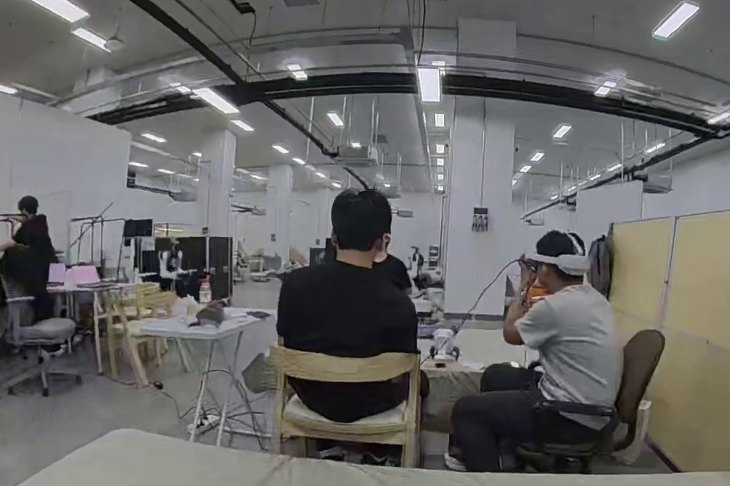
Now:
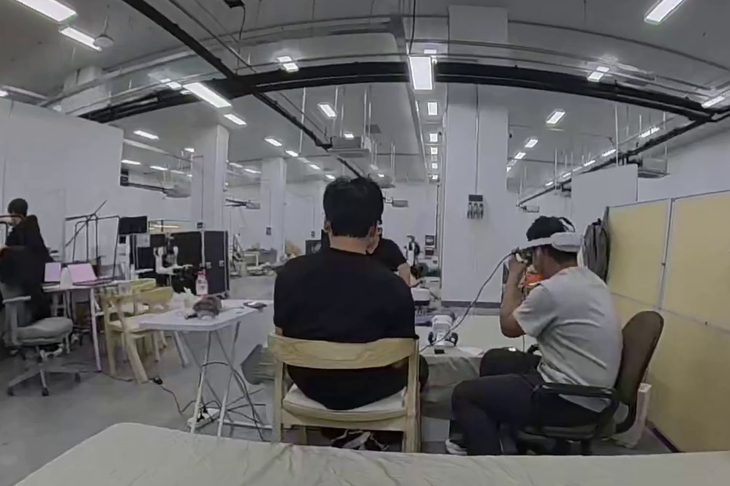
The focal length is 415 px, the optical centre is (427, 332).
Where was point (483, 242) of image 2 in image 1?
[486, 254]
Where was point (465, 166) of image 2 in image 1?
[471, 178]
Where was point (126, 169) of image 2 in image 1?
[134, 172]
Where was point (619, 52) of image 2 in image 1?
[626, 68]
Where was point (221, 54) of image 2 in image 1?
[230, 60]
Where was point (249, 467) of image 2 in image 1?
[249, 477]
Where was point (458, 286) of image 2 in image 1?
[461, 297]
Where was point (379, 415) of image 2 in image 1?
[379, 428]
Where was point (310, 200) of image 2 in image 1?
[316, 208]
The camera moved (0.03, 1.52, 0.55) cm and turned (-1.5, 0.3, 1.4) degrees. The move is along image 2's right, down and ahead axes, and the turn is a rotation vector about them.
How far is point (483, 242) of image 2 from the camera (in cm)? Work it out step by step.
Match in image 1: (486, 254)
Lens distortion: small
With the camera's turn undone = (486, 254) rotated by (1.5, -0.3, -1.4) degrees = (482, 241)
Parallax in x = 482 − 483 = -1 px, too small to triangulate
Depth by eye ≈ 642.6 cm
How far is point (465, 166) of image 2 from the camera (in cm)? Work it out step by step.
Match in image 1: (471, 178)
Lens distortion: too large to triangulate
Depth by eye ≈ 621.9 cm
